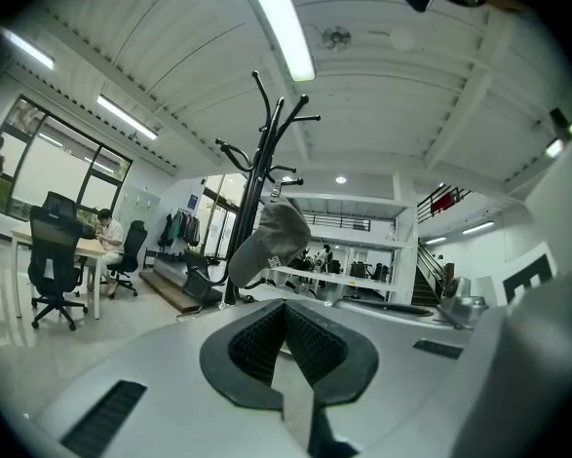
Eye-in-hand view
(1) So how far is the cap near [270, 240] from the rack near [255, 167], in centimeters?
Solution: 21.5 centimeters
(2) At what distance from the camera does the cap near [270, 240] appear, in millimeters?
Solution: The camera is 327 millimeters from the cap near [270, 240].
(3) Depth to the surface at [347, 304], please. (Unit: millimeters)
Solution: Looks like 118 millimeters.
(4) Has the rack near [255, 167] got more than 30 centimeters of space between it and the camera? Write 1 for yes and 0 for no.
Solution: 1
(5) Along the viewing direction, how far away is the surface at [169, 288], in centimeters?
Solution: The depth is 197.8 centimeters.
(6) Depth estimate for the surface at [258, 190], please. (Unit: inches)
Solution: It's 15.5 inches away.
